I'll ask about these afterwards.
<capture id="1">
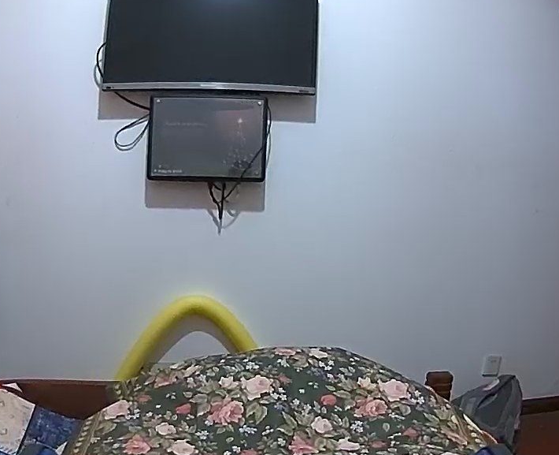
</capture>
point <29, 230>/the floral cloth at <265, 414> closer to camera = the floral cloth at <265, 414>
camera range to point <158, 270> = 1.7 metres
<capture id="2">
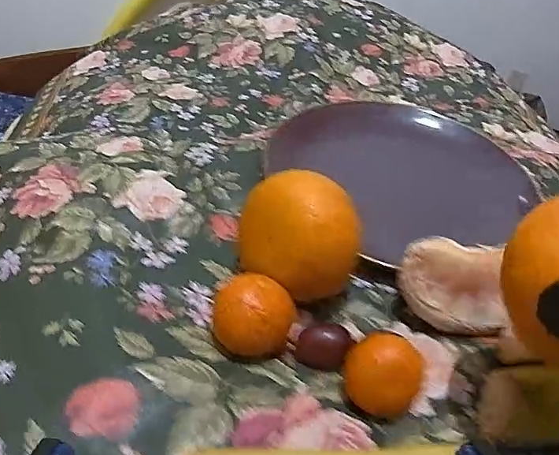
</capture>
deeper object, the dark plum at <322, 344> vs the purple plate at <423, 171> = the purple plate
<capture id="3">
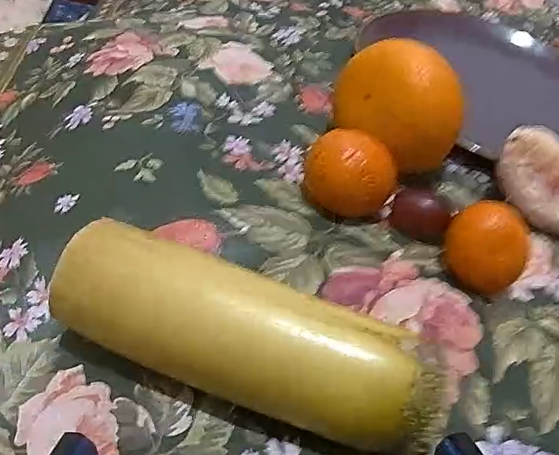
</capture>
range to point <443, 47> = 0.3 metres
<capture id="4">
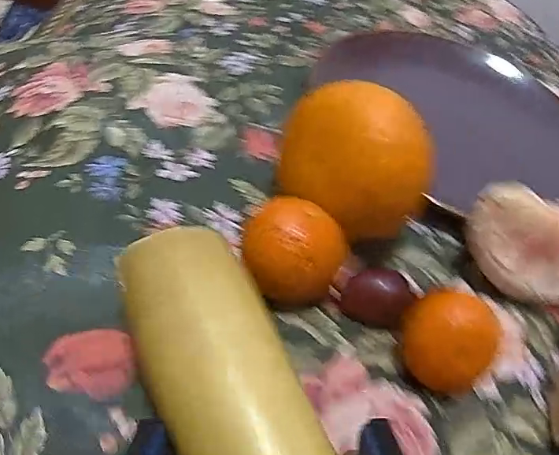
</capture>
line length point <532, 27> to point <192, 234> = 0.7 metres
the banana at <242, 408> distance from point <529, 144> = 0.3 metres
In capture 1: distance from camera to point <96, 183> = 1.6 metres
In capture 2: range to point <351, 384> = 0.2 metres
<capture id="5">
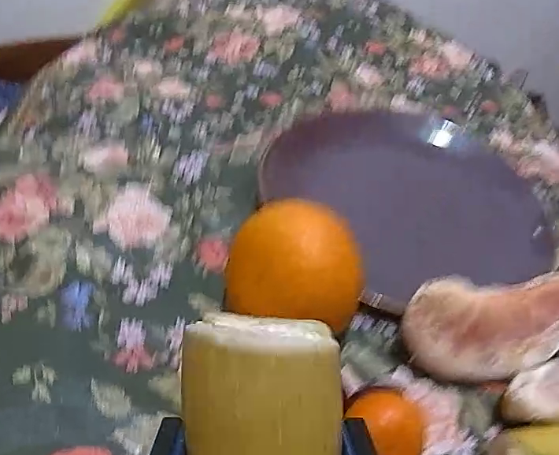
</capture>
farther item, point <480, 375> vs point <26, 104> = point <26, 104>
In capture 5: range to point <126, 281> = 0.2 metres
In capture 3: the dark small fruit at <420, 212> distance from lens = 0.2 metres
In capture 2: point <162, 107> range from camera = 0.5 metres
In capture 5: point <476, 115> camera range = 0.5 metres
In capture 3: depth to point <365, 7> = 0.5 metres
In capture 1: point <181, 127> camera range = 1.6 metres
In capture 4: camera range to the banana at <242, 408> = 0.1 metres
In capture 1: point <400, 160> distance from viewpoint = 1.8 metres
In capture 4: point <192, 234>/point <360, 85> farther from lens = point <360, 85>
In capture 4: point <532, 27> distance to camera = 0.6 metres
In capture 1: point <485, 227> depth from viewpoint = 1.8 metres
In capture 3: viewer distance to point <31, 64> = 0.3 metres
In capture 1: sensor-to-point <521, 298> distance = 1.9 metres
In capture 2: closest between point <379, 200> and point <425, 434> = point <425, 434>
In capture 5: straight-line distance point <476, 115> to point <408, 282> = 0.3 metres
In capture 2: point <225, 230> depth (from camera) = 0.3 metres
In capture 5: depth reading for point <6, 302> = 0.2 metres
